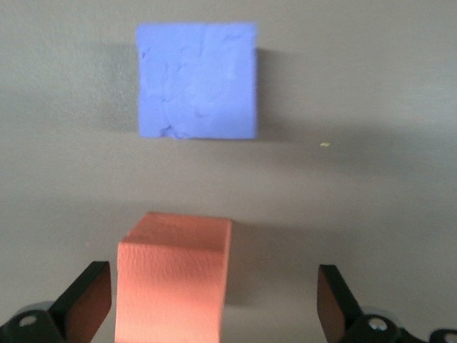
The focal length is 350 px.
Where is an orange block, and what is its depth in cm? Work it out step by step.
Pixel: (172, 293)
Opposite edges: (117, 278), (226, 287)
Apparent size = sqrt((226 - 117)**2 + (287 - 278)**2) = 109 px
Actual size ~ 6.0 cm
Depth = focal length * actual size / apparent size = 350 * 6.0 / 109 = 19.3 cm
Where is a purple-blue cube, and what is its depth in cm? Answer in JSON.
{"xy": [199, 81], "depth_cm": 18.3}
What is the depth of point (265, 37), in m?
0.233
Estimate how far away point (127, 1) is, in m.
0.231
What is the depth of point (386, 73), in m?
0.235
